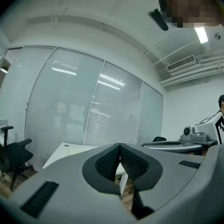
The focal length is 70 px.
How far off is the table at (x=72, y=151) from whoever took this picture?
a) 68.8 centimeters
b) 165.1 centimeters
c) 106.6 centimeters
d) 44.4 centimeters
a
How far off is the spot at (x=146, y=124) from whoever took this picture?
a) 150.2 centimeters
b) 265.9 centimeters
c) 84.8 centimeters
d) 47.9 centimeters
a
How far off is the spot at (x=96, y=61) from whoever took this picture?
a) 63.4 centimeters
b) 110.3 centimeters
b
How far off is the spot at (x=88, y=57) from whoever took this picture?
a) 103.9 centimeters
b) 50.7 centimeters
a
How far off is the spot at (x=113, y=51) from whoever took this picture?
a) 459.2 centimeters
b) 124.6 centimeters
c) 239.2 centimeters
b
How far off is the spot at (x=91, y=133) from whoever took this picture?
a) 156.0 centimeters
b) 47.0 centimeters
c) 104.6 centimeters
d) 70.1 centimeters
c
